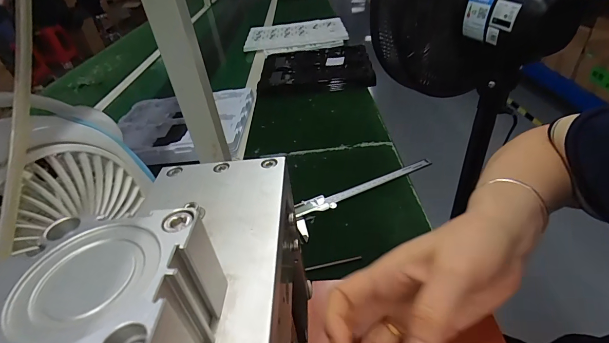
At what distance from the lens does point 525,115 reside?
2.175m

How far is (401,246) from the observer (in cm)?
21.4

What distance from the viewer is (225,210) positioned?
172 mm

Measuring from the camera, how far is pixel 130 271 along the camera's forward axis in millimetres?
96

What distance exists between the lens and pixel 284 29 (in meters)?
1.341

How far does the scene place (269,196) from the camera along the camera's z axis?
0.175m

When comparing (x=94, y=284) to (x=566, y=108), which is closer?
(x=94, y=284)

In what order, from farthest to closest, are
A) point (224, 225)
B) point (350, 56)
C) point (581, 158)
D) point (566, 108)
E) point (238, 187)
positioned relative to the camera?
point (566, 108) → point (350, 56) → point (581, 158) → point (238, 187) → point (224, 225)

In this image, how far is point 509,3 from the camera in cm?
47.3

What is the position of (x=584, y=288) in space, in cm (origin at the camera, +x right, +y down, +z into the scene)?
(34.8, 14.6, 41.0)

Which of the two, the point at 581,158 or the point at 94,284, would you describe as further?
the point at 581,158

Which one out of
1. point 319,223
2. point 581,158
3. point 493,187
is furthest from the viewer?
point 319,223

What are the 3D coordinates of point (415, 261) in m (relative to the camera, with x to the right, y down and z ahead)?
(0.069, 0.055, 0.203)

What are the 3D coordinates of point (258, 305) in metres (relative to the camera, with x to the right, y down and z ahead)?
(-0.018, 0.051, 0.126)

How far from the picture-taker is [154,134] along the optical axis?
727mm

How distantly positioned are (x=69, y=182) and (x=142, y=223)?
0.839ft

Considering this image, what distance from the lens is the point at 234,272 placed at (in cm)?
13.9

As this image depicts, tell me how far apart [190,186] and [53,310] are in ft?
0.358

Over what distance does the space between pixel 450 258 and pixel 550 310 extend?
353 millimetres

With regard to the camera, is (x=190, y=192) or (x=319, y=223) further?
(x=319, y=223)

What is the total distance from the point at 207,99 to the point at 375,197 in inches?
11.61

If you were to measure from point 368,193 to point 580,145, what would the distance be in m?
0.283

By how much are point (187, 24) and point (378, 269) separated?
0.382 metres
